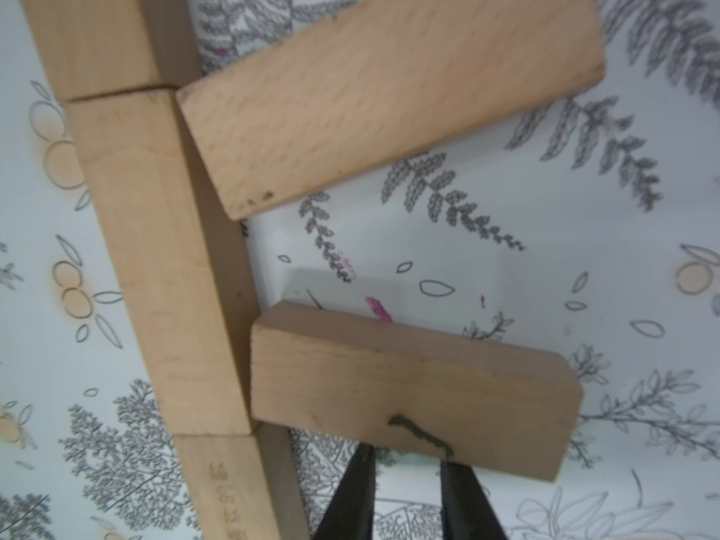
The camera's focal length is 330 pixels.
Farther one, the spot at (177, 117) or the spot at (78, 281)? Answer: The spot at (78, 281).
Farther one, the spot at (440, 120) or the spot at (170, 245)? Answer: The spot at (170, 245).
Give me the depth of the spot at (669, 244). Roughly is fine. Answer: 7cm.
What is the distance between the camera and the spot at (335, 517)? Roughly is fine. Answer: 7cm.
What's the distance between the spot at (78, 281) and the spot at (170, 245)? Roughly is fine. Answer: 5cm.
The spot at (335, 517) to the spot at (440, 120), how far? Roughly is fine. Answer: 8cm.
